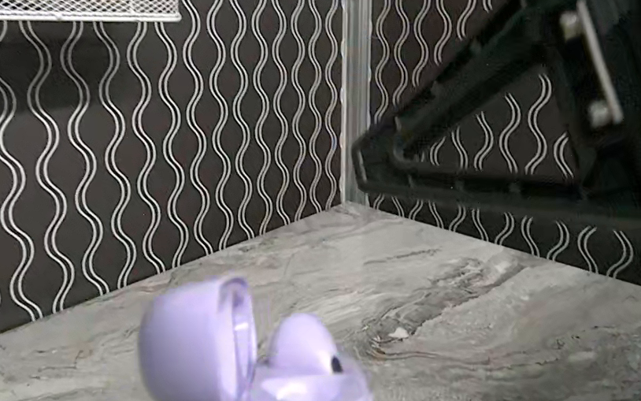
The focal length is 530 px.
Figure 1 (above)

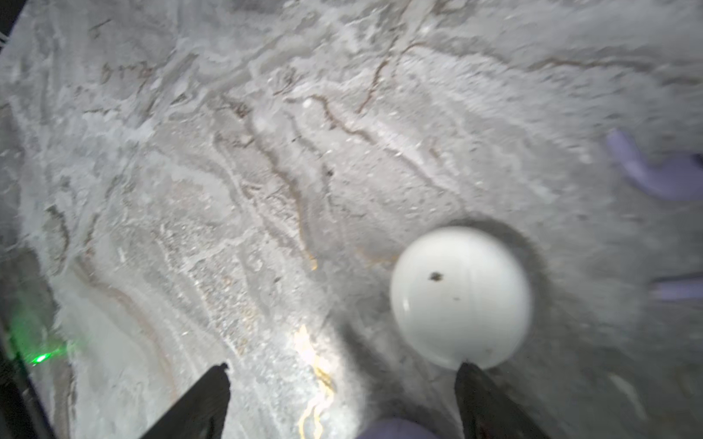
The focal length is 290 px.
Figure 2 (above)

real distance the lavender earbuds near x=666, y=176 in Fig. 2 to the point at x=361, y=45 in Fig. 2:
136 mm
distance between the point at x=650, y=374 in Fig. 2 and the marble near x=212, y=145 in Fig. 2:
220 mm
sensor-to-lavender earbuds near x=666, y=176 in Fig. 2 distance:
105 mm
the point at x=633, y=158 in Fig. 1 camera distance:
112 mm
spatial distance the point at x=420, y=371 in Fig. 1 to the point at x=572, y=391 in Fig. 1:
133 mm
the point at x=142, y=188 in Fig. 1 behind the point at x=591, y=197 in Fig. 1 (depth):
588 mm
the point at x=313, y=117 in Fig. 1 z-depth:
927 mm
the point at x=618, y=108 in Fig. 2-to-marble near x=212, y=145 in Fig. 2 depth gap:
62 mm
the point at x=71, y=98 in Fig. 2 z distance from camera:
230 mm
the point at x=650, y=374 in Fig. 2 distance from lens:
101 mm
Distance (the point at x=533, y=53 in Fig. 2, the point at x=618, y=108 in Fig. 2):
38 mm
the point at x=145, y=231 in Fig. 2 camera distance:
183 mm
